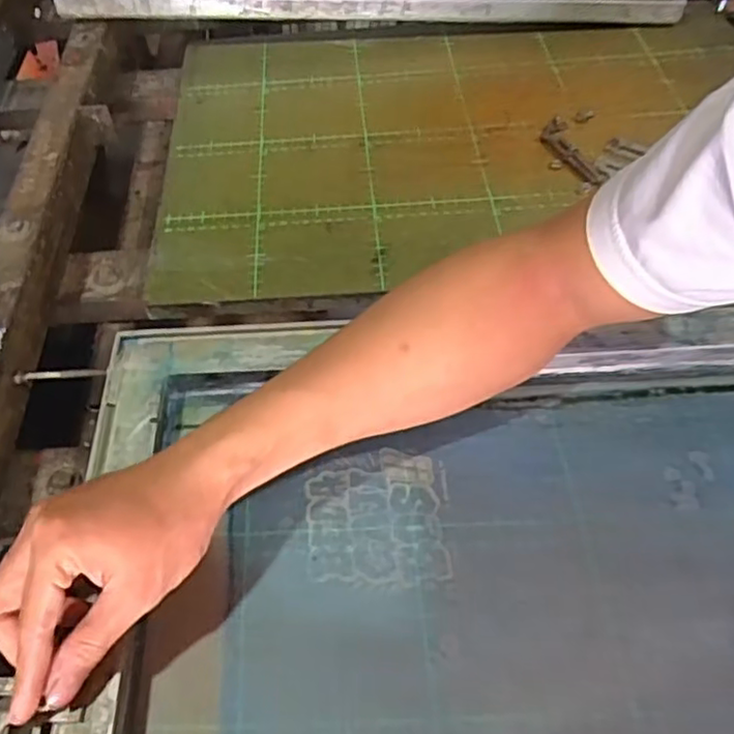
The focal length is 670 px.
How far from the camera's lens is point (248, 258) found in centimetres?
54.5

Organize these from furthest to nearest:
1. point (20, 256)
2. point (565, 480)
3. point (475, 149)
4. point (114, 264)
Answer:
point (475, 149), point (114, 264), point (20, 256), point (565, 480)

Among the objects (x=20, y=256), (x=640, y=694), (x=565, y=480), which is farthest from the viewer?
(x=20, y=256)

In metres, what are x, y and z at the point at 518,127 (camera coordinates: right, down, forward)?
(0.143, -0.230, 0.636)

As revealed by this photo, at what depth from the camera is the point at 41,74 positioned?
6.056ft

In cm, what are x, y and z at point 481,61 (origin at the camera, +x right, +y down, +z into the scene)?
(12.1, -32.6, 69.7)

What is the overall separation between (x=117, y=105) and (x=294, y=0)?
22.3 cm

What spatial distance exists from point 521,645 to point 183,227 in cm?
40.9

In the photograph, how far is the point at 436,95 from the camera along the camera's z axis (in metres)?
0.668

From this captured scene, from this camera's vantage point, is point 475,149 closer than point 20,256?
No

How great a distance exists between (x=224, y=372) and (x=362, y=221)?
197 millimetres

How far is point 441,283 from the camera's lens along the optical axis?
1.295ft

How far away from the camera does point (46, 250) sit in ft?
1.699

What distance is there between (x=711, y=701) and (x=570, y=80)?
548 mm

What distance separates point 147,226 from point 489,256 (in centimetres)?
39.0

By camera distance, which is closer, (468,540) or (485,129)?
(468,540)

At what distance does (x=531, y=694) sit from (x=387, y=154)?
1.467 ft

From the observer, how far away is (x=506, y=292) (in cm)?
39.9

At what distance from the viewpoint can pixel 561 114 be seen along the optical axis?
638mm

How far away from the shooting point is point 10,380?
18.01 inches

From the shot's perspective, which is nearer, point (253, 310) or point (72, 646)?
point (72, 646)

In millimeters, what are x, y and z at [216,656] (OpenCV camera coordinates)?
(-84, 158, 375)

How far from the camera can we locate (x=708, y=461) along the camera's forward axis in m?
0.447
